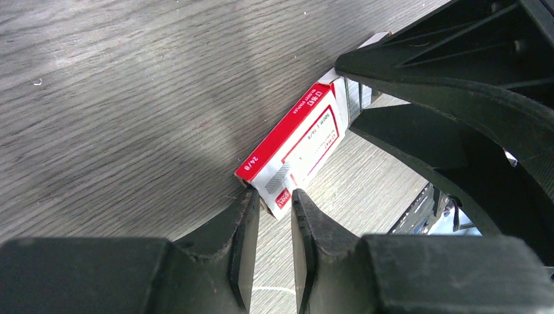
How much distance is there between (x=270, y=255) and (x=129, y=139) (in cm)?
11.6

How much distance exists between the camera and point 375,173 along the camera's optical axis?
25.2cm

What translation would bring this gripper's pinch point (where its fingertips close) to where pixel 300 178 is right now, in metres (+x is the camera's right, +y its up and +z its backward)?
(0.016, 0.007, -0.006)

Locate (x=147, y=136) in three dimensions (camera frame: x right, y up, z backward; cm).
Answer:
(-4.8, 0.8, -10.4)

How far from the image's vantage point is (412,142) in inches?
6.15

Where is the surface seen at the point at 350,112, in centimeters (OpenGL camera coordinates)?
(4.6, 2.8, -17.4)

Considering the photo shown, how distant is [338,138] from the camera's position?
0.17 m

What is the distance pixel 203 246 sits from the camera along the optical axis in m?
0.07

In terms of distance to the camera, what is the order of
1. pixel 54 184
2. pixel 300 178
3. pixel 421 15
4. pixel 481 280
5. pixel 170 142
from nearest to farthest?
pixel 481 280 < pixel 54 184 < pixel 170 142 < pixel 300 178 < pixel 421 15

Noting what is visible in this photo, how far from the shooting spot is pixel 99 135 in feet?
0.31

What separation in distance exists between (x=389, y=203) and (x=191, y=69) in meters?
0.26

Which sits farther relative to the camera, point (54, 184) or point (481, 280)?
point (54, 184)

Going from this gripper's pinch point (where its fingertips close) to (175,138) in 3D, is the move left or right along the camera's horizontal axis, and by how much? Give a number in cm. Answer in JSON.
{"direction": "left", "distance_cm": 3.8}

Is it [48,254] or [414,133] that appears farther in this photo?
[414,133]

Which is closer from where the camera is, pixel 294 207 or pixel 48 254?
pixel 48 254

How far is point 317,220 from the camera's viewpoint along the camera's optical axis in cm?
9.4

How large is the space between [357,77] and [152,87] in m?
0.10

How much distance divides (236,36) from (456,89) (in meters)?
0.09

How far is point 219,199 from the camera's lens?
0.14m

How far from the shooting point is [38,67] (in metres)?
0.08

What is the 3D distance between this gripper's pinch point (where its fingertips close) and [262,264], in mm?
56

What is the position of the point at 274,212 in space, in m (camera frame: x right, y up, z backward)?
(-0.001, -0.028, -0.150)

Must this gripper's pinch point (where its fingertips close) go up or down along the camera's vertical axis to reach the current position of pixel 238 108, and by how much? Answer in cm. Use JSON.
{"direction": "up", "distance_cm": 4.1}

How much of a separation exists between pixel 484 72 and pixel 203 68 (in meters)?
0.11

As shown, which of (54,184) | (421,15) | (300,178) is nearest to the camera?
(54,184)

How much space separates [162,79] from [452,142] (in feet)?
0.47

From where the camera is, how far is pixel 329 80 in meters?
0.15
